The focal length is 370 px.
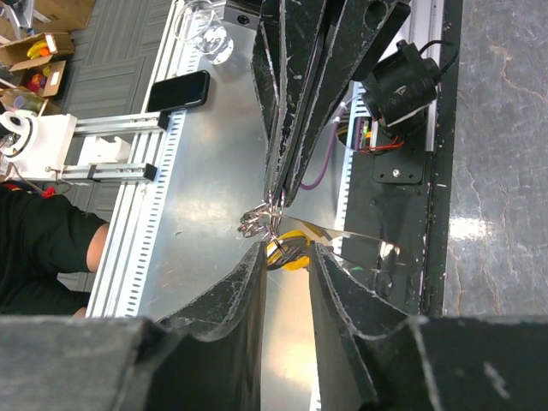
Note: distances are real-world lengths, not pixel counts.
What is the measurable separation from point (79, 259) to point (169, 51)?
52.0 cm

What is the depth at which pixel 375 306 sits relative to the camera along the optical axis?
8.2 centimetres

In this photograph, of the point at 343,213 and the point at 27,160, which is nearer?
the point at 343,213

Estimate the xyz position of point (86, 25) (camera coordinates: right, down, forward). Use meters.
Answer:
(-1.287, -1.239, 2.584)

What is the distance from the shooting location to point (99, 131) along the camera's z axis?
32.37 inches

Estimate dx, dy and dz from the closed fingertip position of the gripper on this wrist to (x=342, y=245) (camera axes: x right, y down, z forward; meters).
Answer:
(0.095, 0.039, 0.379)

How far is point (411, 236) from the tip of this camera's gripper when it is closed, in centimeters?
38.8

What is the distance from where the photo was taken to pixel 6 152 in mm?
792

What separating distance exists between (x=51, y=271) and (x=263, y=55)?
99.9 cm

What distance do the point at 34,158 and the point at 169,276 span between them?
426 mm

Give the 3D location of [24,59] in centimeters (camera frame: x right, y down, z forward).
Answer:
(-164.8, -96.7, 250.8)

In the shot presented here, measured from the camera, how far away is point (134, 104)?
2098 mm

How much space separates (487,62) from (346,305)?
22.29 inches

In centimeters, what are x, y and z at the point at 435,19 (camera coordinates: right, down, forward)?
(25.5, -29.4, 56.7)

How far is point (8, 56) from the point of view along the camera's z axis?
2.479 metres

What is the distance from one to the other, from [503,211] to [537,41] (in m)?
0.250

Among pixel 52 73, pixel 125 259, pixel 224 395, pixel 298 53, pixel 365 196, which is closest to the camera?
pixel 224 395

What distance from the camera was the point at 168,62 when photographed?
81.2cm

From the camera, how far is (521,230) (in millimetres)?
437

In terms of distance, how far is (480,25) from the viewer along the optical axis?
20.94 inches

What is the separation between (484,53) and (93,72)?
2424mm

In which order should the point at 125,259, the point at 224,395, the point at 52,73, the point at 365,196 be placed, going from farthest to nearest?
the point at 52,73 > the point at 125,259 > the point at 365,196 > the point at 224,395

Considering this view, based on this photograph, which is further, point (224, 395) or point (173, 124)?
point (173, 124)

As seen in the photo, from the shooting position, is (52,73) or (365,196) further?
(52,73)

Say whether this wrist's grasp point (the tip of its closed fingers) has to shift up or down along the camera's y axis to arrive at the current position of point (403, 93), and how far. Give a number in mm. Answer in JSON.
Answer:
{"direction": "up", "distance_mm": 146}

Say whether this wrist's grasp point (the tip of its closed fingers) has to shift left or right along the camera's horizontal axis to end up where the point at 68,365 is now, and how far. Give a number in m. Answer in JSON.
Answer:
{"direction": "left", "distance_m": 0.023}

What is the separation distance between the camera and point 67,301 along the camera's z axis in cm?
90.4
